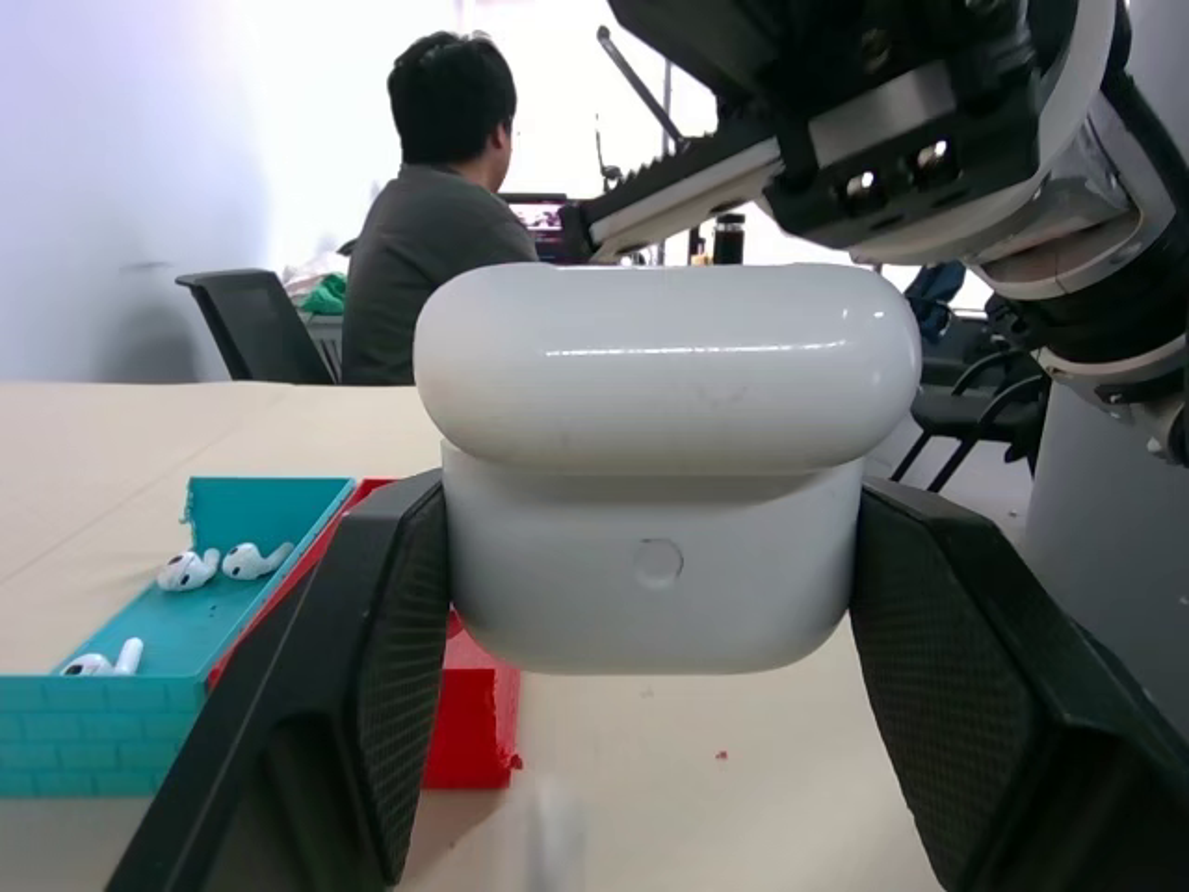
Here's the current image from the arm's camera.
Question: In the real world, how wide is the white case?
[1] 2.8cm
[2] 5.0cm
[3] 15.3cm
[4] 8.7cm
Answer: 2

Question: depth of the white case
[1] 4.5cm
[2] 8.3cm
[3] 1.3cm
[4] 2.4cm
Answer: 2

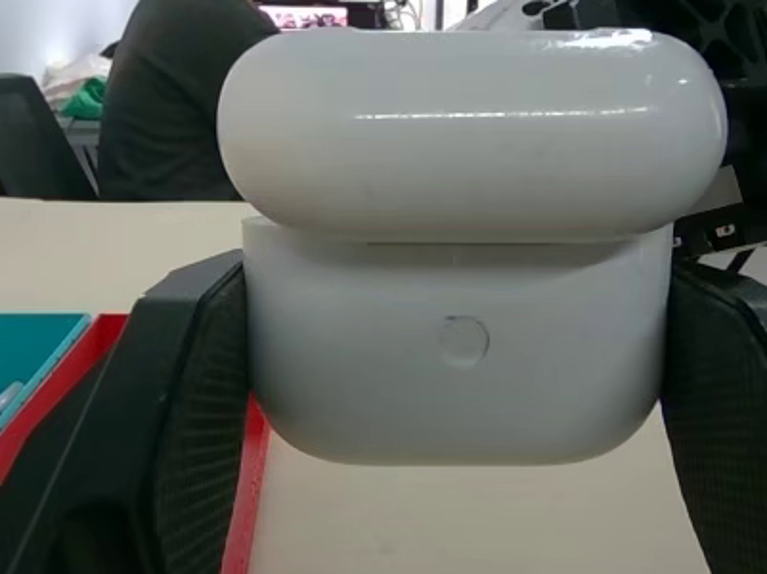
Question: depth of the white case
[1] 22.5cm
[2] 8.4cm
[3] 13.8cm
Answer: 2

